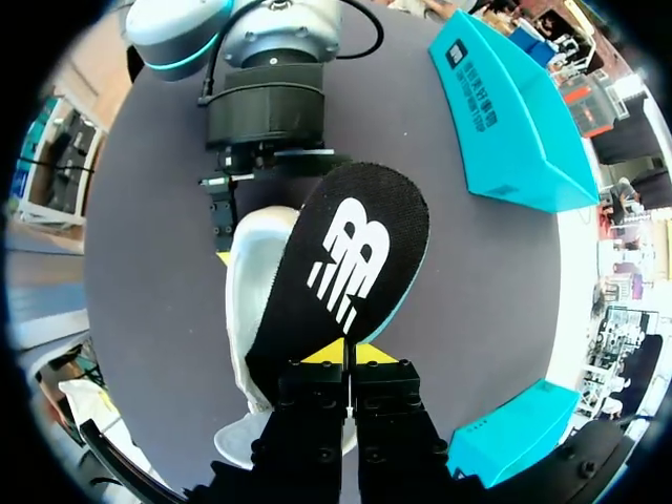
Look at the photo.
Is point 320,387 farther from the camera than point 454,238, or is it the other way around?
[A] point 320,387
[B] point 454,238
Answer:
[B]
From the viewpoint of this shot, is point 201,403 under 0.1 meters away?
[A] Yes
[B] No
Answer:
[B]
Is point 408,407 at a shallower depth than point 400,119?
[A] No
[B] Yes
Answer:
[B]
